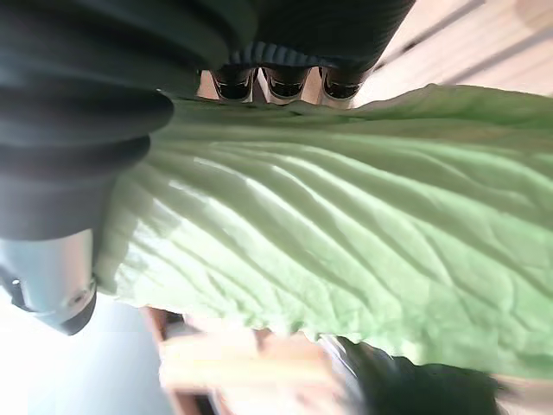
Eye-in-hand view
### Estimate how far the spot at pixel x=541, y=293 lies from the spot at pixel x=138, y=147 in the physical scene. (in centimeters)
12.3

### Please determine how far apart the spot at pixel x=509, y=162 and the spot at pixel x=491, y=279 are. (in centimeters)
3.6

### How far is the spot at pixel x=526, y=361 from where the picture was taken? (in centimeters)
8.2

